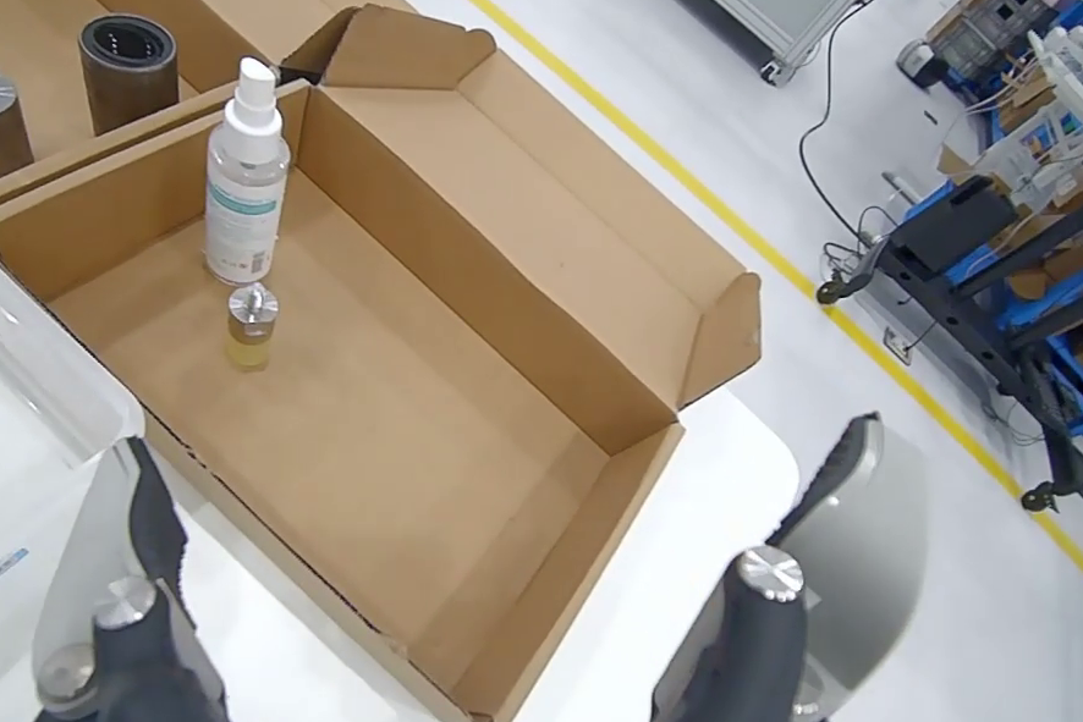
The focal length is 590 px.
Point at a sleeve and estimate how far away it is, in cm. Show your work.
Position in the image: (128, 72)
Opposite edges: (83, 78), (177, 61)
Size in pixels = √((177 - 83)² + (78 - 61)²) = 96 px
Physical size ≈ 5.1 cm
Depth = focal length × physical size / size in pixels = 590 × 5.1 / 96 = 31.3 cm
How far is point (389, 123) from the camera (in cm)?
39.4
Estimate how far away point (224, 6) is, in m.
0.379
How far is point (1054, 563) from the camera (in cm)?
186.4
